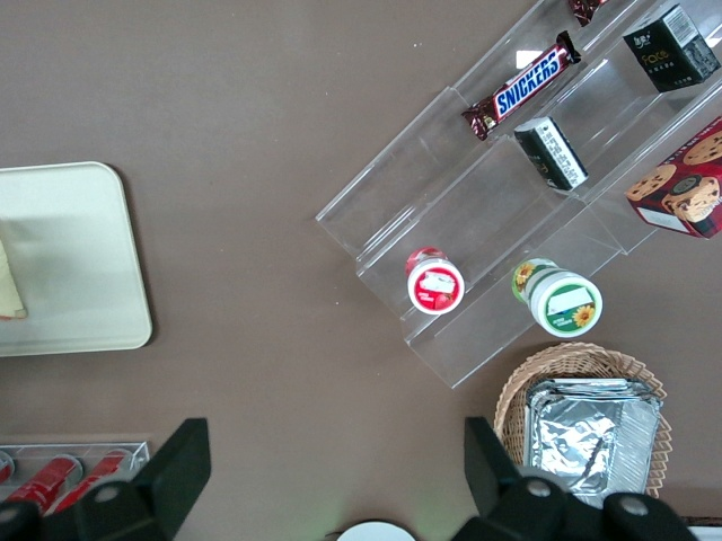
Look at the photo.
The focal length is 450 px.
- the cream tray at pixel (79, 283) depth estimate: 62.6 cm
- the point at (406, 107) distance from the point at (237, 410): 49.0 cm
